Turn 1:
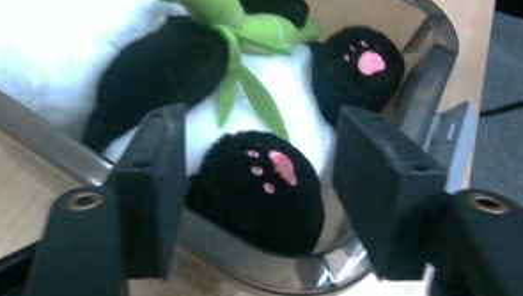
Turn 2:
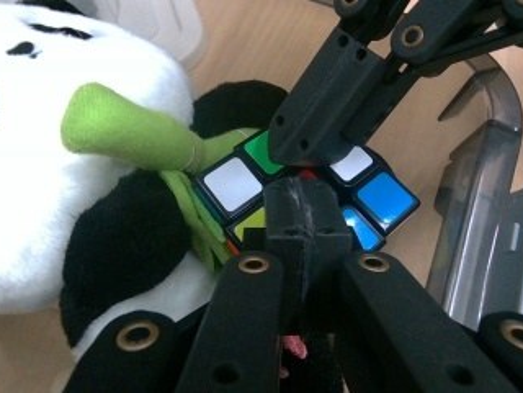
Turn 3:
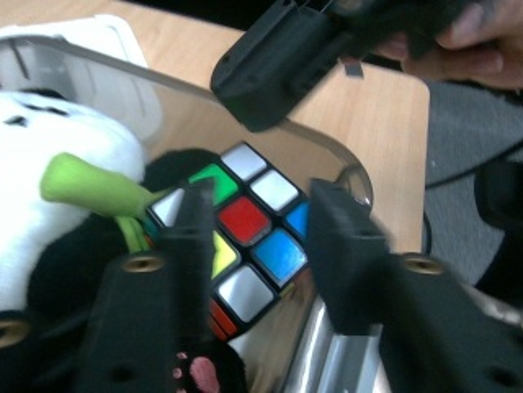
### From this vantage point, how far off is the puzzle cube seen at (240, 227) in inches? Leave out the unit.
5.8

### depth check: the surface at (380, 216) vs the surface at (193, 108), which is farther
surface at (380, 216)

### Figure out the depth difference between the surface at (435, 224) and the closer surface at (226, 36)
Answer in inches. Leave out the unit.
25.6

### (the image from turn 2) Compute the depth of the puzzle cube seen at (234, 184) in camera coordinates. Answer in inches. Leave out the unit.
4.2

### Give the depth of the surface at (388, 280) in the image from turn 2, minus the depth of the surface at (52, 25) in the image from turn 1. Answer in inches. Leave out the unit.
-3.0

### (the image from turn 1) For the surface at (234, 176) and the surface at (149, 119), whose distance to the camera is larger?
surface at (234, 176)

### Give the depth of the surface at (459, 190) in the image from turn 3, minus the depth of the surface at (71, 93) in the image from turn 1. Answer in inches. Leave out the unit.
41.7

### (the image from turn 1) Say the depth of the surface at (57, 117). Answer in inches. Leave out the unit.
5.9

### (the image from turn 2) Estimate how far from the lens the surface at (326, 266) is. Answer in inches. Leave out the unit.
3.1

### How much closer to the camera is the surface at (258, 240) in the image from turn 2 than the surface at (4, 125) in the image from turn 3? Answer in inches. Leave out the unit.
2.8

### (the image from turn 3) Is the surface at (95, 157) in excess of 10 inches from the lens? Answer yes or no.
No

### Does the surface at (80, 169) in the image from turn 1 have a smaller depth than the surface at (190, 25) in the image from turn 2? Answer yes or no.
Yes

